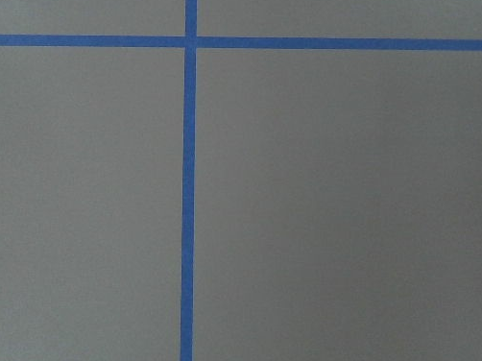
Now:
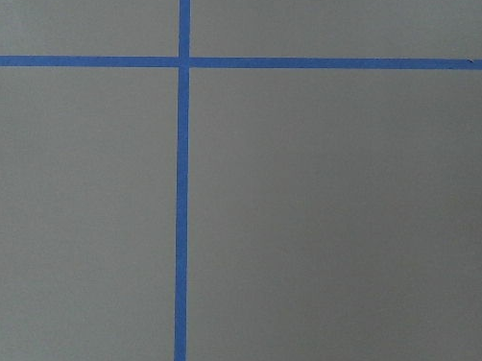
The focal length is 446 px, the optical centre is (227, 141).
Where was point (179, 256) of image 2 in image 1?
[185, 245]
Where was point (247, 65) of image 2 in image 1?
[257, 45]
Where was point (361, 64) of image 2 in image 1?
[377, 45]
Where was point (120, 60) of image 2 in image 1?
[123, 39]
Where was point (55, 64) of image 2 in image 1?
[55, 44]
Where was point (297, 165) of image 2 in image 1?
[309, 151]
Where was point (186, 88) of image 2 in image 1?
[193, 70]
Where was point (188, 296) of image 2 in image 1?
[195, 286]
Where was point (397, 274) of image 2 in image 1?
[413, 264]
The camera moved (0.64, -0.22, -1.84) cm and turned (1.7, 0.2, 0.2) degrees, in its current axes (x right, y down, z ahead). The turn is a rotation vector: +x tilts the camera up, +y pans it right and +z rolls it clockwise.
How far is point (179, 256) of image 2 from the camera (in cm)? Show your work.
In image 1: (185, 245)
Lens distortion: small
With the camera's turn undone = (185, 245) rotated by (-1.7, -0.2, -0.2) degrees = (184, 259)
Shift in x = 184 − 179 = 5 px, too small to triangulate
Estimated depth ≈ 38.7 cm
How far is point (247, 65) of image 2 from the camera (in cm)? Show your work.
In image 1: (257, 45)
Lens distortion: small
With the camera's turn undone = (257, 45) rotated by (-1.7, -0.2, -0.2) degrees = (255, 59)
Shift in x = 255 − 247 = 8 px, too small to triangulate
Estimated depth ≈ 40.1 cm
